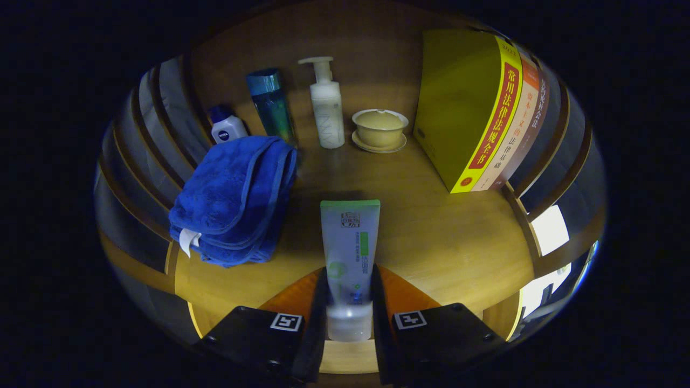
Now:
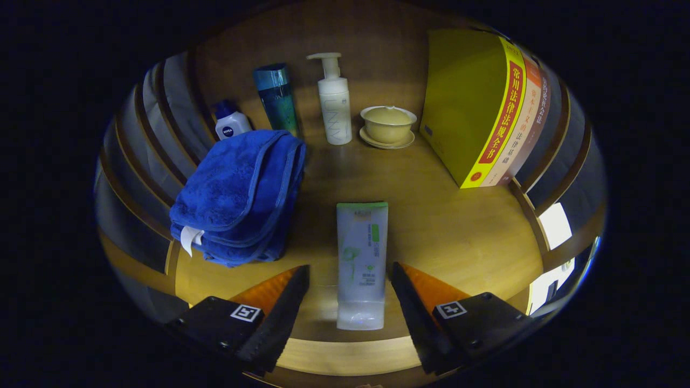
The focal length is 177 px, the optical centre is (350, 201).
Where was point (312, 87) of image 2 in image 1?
[304, 90]
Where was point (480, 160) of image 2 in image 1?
[470, 166]
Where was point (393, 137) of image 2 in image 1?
[385, 141]
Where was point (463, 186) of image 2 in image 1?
[453, 191]
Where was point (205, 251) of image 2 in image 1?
[202, 252]
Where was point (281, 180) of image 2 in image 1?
[272, 186]
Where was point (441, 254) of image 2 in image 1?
[427, 259]
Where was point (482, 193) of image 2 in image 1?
[473, 197]
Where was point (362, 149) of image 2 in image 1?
[354, 153]
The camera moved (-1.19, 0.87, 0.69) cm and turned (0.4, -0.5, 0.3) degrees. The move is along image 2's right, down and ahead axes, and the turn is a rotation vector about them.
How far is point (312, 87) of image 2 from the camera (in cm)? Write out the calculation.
Match in image 1: (304, 90)
Lens distortion: too large to triangulate
Depth ≈ 24.6 cm
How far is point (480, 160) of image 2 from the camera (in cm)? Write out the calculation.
Match in image 1: (470, 166)
Lens distortion: too large to triangulate
Depth ≈ 18.5 cm
